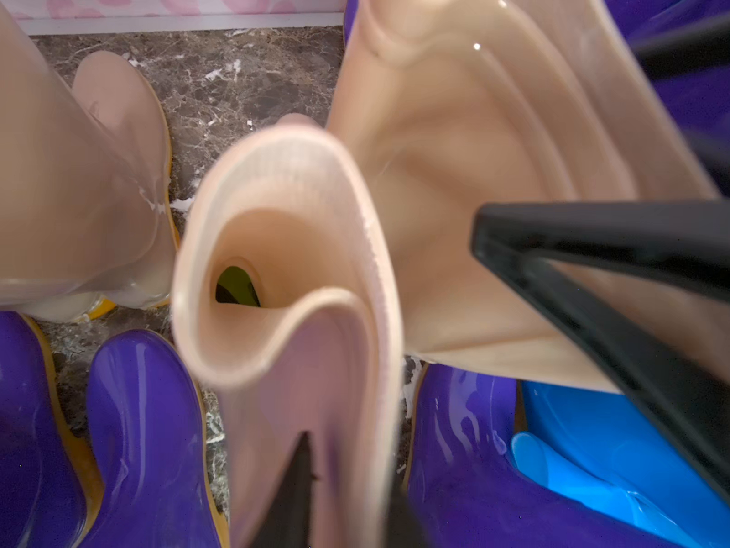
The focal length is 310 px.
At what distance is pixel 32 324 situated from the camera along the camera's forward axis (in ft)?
0.82

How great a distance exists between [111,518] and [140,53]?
41.5 centimetres

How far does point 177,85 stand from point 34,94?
273 mm

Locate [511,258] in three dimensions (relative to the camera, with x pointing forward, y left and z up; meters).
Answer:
(0.080, -0.036, 0.004)

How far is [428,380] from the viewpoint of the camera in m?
0.32

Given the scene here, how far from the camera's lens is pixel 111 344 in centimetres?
23.8

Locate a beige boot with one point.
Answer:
(284, 213)

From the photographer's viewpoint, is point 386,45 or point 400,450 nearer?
point 386,45

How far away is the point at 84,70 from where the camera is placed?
27.1cm

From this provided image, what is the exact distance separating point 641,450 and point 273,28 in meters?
0.53

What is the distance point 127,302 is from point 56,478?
126 millimetres

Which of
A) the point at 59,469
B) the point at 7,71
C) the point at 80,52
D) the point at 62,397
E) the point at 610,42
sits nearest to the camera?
the point at 610,42

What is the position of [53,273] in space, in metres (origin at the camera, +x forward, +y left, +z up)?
(0.124, 0.139, 0.000)

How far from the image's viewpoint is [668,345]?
0.235 feet

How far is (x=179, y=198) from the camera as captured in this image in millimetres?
308

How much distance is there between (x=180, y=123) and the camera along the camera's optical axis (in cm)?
32.1

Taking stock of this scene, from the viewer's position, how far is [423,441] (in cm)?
29.3

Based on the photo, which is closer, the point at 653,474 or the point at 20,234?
the point at 20,234
